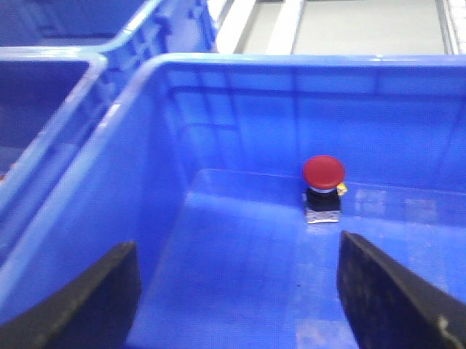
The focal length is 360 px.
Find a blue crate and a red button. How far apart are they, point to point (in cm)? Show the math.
Blue crate: at (188, 170), depth ≈ 41.8 cm
Red button: at (322, 171), depth ≈ 32.3 cm
Gap in the image plane ≈ 13.5 cm
Depth gap = 41.8 - 32.3 = 9.5 cm
Total distance = √(gap in the image plane² + depth gap²) = √(13.5² + 9.5²) = 16.5 cm
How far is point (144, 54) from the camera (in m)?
0.423
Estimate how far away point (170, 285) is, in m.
0.353
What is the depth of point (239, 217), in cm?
39.2
